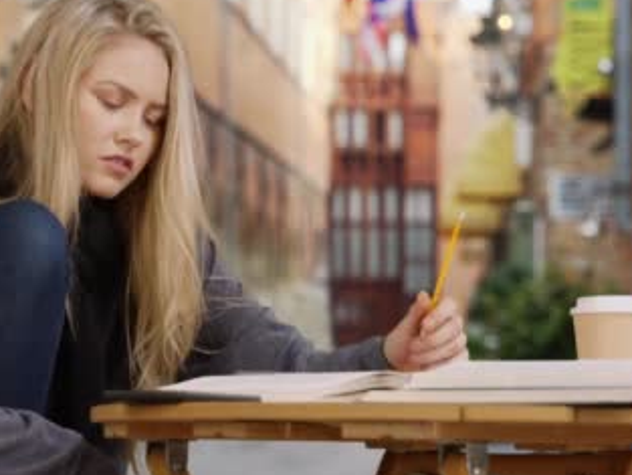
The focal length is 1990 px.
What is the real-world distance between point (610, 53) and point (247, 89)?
1318 centimetres

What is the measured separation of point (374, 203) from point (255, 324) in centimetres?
3504

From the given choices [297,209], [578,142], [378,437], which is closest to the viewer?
[378,437]

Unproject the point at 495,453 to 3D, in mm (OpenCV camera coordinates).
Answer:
(192, 232, 2147)

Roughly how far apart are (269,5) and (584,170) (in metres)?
12.0

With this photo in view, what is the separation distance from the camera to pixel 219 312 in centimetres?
246

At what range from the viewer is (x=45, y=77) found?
84.7 inches

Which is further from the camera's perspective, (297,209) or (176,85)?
(297,209)

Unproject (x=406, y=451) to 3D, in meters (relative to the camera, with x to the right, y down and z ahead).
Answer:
(0.09, 0.22, 2.06)

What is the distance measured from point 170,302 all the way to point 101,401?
0.19 meters

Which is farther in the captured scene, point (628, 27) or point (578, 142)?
point (578, 142)

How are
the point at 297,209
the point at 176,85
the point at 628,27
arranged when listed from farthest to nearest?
the point at 297,209
the point at 628,27
the point at 176,85

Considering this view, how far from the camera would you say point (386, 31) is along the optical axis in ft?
130

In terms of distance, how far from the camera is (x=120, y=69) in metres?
2.16

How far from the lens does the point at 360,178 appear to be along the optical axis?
37249 millimetres

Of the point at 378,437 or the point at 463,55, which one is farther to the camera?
the point at 463,55

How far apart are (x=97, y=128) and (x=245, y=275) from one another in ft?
72.2

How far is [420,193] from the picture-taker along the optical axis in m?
38.6

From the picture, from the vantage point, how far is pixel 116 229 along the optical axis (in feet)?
7.60

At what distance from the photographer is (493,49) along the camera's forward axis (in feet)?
54.6

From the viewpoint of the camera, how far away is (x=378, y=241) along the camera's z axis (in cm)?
3636

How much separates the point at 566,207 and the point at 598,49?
912 mm

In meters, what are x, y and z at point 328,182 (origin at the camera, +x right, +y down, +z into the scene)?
(0.21, -0.96, 35.03)
